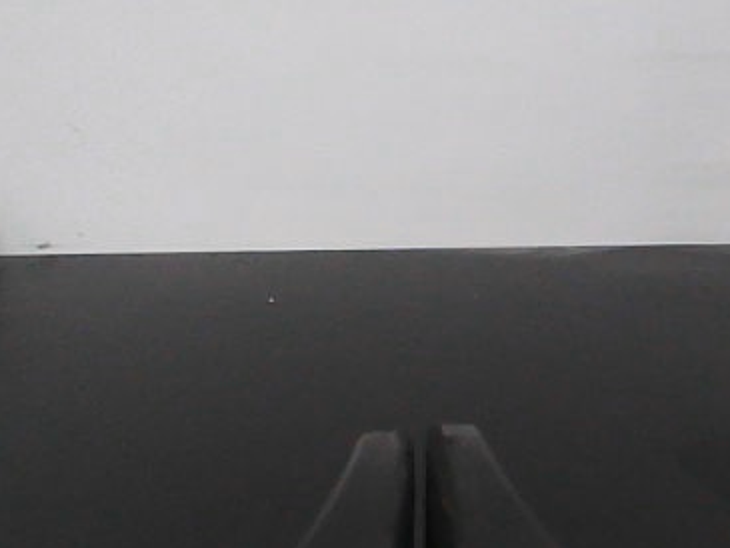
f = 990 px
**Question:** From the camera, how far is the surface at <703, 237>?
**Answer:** Estimated at 865 mm.

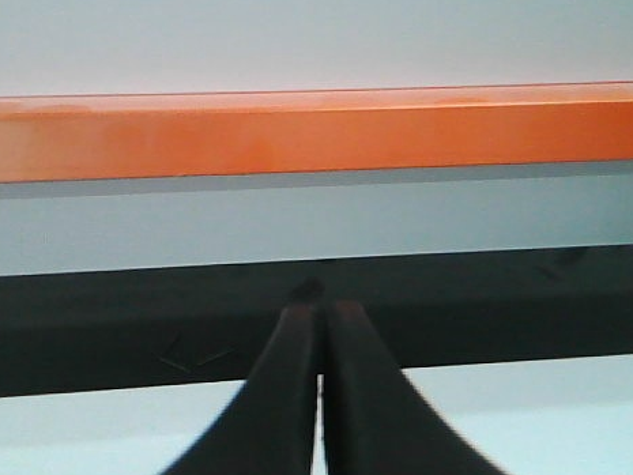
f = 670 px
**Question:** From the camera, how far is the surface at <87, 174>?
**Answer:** Estimated at 204 mm.

